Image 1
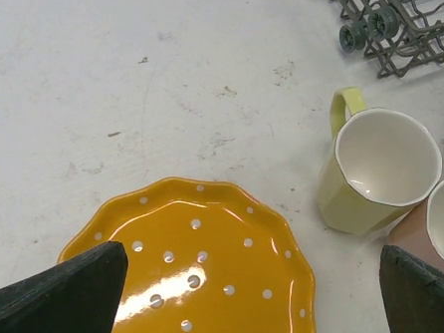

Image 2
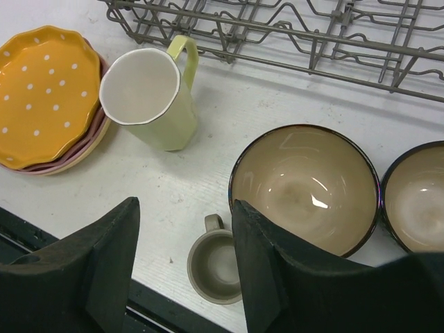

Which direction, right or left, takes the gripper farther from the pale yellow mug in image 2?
right
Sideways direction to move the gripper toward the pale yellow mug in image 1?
right
